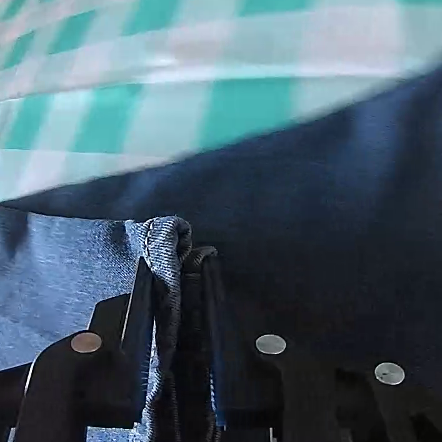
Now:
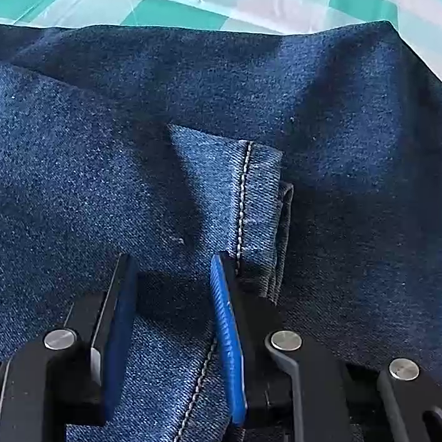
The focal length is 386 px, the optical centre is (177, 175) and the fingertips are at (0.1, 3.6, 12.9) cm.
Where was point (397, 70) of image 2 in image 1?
out of view
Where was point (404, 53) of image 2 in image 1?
out of view
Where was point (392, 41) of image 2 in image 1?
out of view
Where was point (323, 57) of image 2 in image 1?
[403, 123]
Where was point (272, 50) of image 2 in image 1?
[349, 130]
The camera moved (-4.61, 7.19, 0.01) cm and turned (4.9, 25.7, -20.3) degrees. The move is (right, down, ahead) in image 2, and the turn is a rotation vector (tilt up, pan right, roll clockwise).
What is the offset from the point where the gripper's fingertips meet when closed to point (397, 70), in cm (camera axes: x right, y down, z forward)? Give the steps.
In image 1: out of view, so can't triangulate
Depth ≈ 16.2 cm
Right of the camera ≈ 10.8 cm
Down from the camera ≈ -5.1 cm
From the fingertips = (right, down, depth) − fingertips = (10.8, -5.1, 16.2) − (0.1, 3.6, 12.9) = (10.7, -8.7, 3.3) cm
Would the fingertips close on that exact spot? no
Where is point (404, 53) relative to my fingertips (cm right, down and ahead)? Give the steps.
In image 1: out of view, so can't triangulate
Depth ≈ 16.7 cm
Right of the camera ≈ 11.7 cm
Down from the camera ≈ -6.3 cm
From the fingertips = (right, down, depth) − fingertips = (11.7, -6.3, 16.7) − (0.1, 3.6, 12.9) = (11.6, -9.9, 3.8) cm
Would the fingertips close on that exact spot? no
